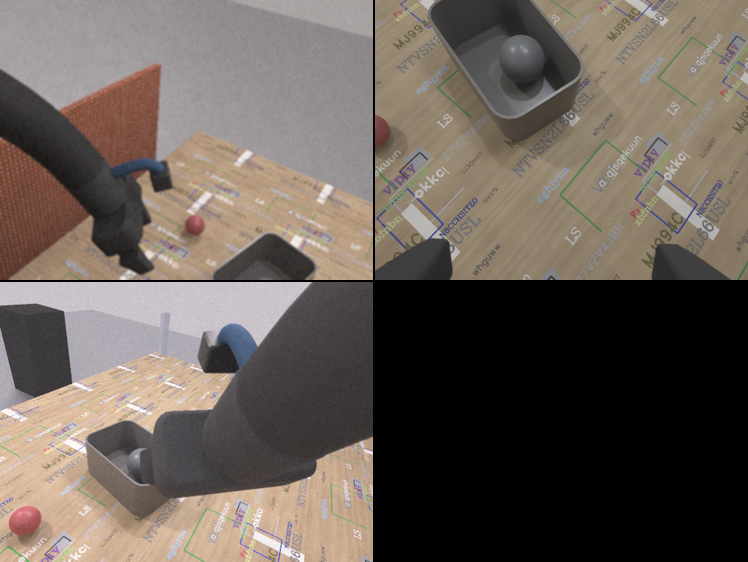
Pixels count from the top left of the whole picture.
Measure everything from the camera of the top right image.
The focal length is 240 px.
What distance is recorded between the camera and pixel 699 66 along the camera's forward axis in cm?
36.0

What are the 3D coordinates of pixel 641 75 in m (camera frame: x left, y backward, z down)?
(-0.111, -0.348, -0.090)

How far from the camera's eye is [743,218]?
0.299 meters

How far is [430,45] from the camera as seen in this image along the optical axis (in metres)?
0.338

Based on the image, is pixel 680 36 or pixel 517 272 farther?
pixel 680 36

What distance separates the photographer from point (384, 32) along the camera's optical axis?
0.338 meters

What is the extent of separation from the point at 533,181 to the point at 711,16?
14.47 inches

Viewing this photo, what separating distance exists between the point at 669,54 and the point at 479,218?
34.0 cm

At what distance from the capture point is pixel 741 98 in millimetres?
349

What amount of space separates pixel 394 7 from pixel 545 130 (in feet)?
0.949

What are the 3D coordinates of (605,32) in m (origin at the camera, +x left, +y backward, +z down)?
(-0.065, -0.365, -0.157)

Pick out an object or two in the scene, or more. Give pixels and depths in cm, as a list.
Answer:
- ball (521, 59): 27.8 cm
- bin (479, 47): 33.9 cm

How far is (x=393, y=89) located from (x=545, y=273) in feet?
0.982

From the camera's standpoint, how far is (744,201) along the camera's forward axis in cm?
30.6

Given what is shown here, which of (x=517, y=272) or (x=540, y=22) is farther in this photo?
(x=540, y=22)

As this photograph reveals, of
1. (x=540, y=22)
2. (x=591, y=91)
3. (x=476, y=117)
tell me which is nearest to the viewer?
(x=540, y=22)

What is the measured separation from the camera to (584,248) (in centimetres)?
27.5

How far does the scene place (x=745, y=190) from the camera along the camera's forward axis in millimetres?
310
